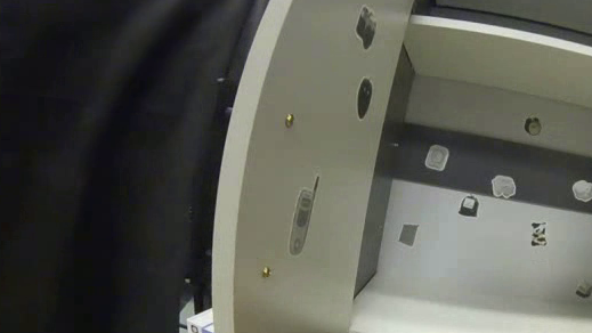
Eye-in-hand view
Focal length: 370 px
(1) How far back is point column 517, row 66 relative to point column 341, row 66, as seen by the camera?
Solution: ~0.187 meters.
(2) If I'm looking through this camera, how far away is point column 431, row 262?
Solution: ~0.620 meters.
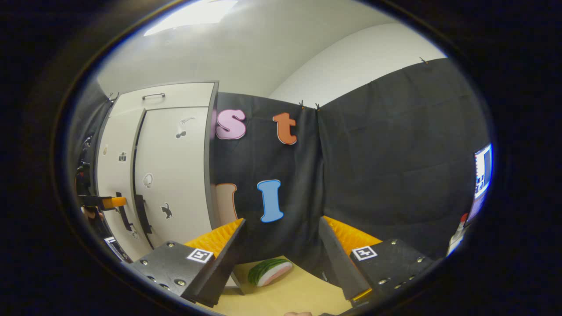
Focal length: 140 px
(3) How far back is point column 332, row 94 relative to point column 343, row 183, as seen by the camera?
Solution: ~0.211 meters.
(4) If I'm looking through this camera, how far away is the black cloth wall at column 373, row 176?
Solution: ~0.680 meters.
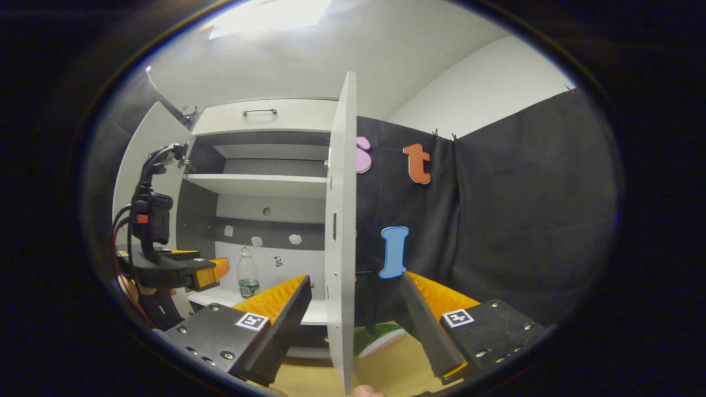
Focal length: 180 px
(5) How far back is point column 394, row 215 relative to point column 258, row 149, as seen by the camera?
Solution: ~0.312 meters.
(6) If I'm looking through this camera, how far away is point column 417, row 106?
Solution: ~1.509 meters.
